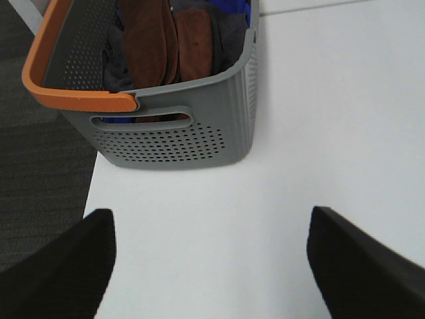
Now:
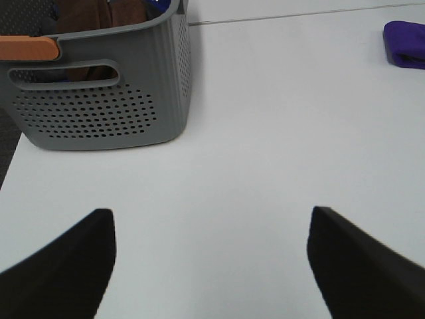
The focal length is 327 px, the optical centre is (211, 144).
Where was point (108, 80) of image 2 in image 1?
[181, 121]
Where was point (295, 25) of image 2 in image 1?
[373, 13]
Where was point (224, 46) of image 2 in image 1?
[290, 44]
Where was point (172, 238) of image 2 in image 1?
[243, 269]
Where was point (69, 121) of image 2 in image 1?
[143, 150]
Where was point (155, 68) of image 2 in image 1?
[226, 109]
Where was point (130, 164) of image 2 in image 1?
[199, 185]
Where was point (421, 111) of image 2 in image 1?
out of view
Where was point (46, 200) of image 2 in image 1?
[126, 220]
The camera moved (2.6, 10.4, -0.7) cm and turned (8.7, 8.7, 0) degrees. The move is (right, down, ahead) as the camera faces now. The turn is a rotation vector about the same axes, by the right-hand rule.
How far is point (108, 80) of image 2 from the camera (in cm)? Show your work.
In image 1: (181, 121)
Lens distortion: small
Without the rotation = (181, 121) rotated by (-8.7, -8.7, 0) degrees = (130, 171)
Disparity in y = 171 - 80 = 91 px
Pixels from centre = 171 - 144 = 27 px
Depth = (focal length × move down - pixels from centre × move ahead) / disparity = (327 × 10.4 - 27 × (-0.7)) / 91 = (3400.8 - (-18.9)) / 91 = 3419.7 / 91 = 37.6 cm
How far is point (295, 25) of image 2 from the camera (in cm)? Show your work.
In image 1: (373, 13)
Lens distortion: small
Without the rotation = (373, 13) rotated by (-8.7, -8.7, 0) degrees = (309, 74)
Disparity in y = 74 - 25 = 49 px
Pixels from centre = 74 - 144 = -70 px
Depth = (focal length × move down - pixels from centre × move ahead) / disparity = (327 × 10.4 - (-70) × (-0.7)) / 49 = (3400.8 - 49) / 49 = 3351.8 / 49 = 68.4 cm
